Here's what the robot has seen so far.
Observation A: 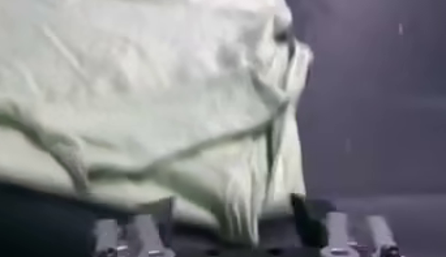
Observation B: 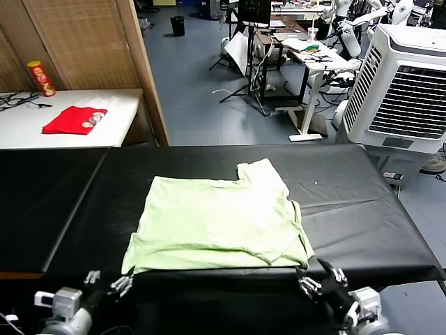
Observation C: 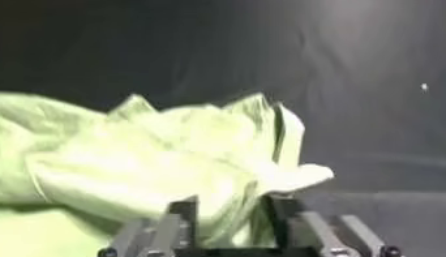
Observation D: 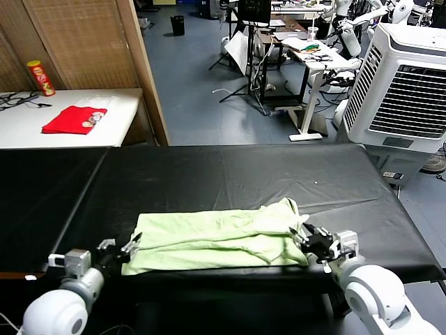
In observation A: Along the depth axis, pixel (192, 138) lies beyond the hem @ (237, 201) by 4.4cm.
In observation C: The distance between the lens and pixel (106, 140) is 30.1cm.
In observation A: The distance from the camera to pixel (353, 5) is 53.7cm.
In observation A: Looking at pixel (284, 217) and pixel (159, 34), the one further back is pixel (159, 34).
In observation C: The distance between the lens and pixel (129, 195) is 26.5cm.
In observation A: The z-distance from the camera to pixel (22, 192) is 29.4cm.
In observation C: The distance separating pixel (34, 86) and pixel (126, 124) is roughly 13.8cm.
